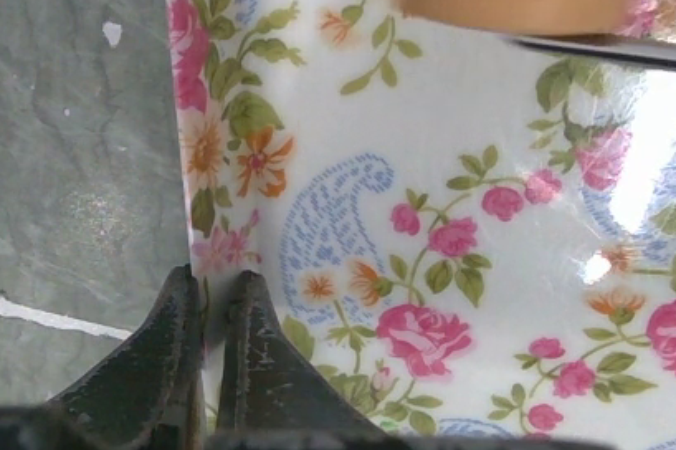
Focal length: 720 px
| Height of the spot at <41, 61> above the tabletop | 0mm |
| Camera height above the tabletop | 133mm |
